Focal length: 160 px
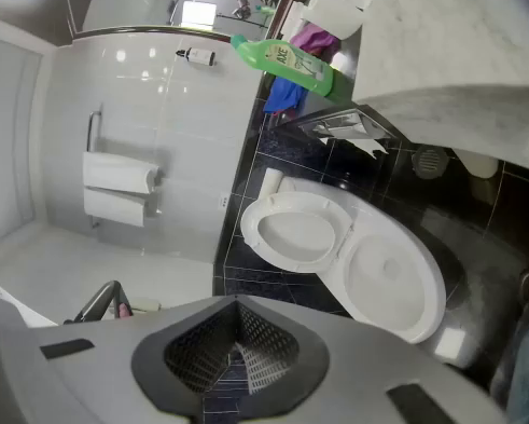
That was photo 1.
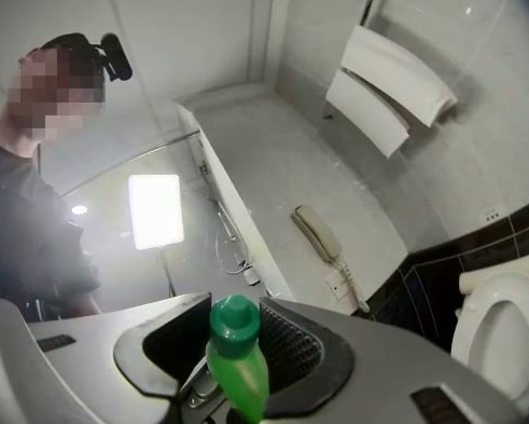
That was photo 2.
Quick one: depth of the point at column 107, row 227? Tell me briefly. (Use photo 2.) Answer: 107.0 centimetres, roughly.
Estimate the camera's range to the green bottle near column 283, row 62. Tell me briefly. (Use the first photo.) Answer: Estimated at 26.3 centimetres.
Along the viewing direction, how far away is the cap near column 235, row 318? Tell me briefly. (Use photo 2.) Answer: Estimated at 7.5 centimetres.
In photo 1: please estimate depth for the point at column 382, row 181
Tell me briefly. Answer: Somewhere near 100.8 centimetres.
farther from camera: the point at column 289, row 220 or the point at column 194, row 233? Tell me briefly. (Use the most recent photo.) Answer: The farther one is the point at column 194, row 233.
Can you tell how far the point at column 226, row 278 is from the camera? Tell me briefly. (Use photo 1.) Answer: Estimated at 86.1 centimetres.
